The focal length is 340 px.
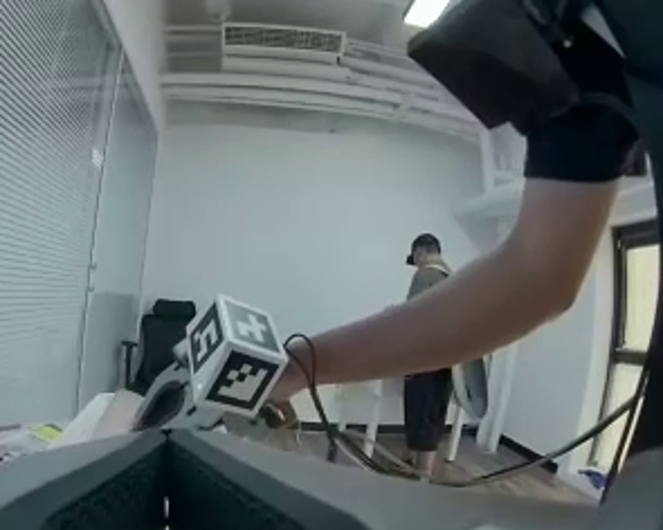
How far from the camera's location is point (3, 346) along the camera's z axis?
63.0 cm

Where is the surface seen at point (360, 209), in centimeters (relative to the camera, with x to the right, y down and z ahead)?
(26.1, -47.4, 311.3)

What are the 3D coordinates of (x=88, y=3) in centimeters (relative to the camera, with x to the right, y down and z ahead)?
(-85.7, -112.3, 93.5)

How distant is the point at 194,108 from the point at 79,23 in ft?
6.250

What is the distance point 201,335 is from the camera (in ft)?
0.948

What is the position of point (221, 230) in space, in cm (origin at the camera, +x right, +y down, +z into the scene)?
(-88.2, -29.5, 271.1)

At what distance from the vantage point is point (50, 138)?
2.673ft

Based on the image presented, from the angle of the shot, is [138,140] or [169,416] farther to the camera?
[138,140]

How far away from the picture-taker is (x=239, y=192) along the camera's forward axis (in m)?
2.793

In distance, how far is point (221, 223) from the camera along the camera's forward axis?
2.715m

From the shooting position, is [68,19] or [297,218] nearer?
[68,19]

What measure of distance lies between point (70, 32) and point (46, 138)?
0.466 meters

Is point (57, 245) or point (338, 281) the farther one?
point (338, 281)

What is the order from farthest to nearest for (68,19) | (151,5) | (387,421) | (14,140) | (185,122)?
(387,421)
(185,122)
(151,5)
(68,19)
(14,140)

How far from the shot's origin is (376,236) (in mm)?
3132

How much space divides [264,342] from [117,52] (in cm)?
181.1

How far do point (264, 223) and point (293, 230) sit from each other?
25.4 centimetres

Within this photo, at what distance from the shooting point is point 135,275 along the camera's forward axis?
2.105 metres

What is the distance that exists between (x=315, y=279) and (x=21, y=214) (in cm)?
238.9

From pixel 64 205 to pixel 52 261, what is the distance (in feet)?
0.753

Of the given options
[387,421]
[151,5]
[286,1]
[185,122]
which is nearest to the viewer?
[151,5]

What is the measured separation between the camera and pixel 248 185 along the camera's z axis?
2.825 meters

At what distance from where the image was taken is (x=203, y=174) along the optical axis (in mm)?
2693
